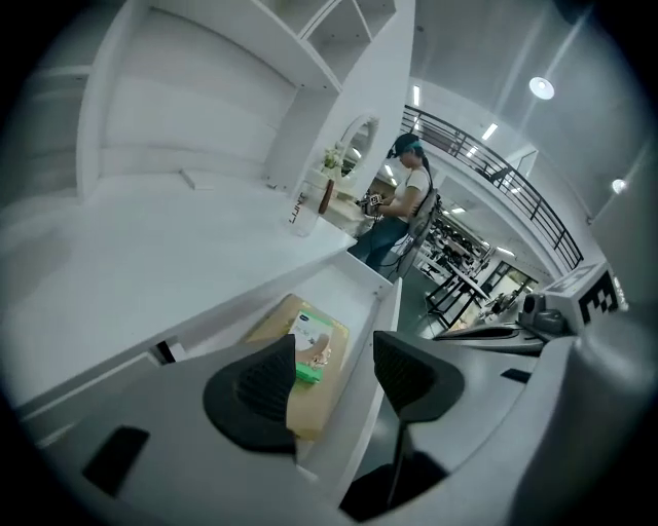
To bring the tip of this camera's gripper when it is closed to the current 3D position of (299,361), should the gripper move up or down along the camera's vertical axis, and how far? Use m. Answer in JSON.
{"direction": "down", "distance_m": 0.091}

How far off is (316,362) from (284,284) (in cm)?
24.1

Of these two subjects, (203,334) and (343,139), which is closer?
(203,334)

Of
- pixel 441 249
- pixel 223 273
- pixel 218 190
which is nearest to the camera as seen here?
pixel 223 273

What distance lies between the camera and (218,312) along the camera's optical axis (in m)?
0.151

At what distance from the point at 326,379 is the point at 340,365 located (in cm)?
4.1

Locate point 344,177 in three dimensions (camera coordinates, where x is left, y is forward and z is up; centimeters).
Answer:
(-15.2, 150.5, 88.3)

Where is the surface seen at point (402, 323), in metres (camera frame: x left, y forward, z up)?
(-0.898, 1.761, -0.771)

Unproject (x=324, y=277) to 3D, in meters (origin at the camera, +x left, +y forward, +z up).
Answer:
(0.020, 0.522, -0.056)

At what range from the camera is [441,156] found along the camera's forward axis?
11.214 ft

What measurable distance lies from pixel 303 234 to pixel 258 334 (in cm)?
25.0

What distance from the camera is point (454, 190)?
12.172 ft

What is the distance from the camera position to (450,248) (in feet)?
12.858

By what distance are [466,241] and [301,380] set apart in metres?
5.572

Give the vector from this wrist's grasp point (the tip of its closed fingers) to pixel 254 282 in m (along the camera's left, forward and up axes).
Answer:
(0.112, 0.090, 0.025)

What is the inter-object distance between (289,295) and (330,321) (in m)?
0.103

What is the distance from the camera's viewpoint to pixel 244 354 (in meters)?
0.060

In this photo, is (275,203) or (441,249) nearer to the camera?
(275,203)

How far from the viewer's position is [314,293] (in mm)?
436

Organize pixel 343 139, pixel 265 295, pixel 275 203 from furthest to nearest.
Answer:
pixel 343 139, pixel 275 203, pixel 265 295

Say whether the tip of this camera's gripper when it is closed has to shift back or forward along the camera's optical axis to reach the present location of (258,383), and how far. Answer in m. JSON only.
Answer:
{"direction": "back", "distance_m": 0.056}

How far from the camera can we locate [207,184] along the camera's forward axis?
0.375 m

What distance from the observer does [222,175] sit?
504mm

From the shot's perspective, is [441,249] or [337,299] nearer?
[337,299]

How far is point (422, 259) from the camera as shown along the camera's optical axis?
4065 mm

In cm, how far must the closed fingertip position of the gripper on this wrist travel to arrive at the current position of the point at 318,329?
16.6

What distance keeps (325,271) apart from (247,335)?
352 mm
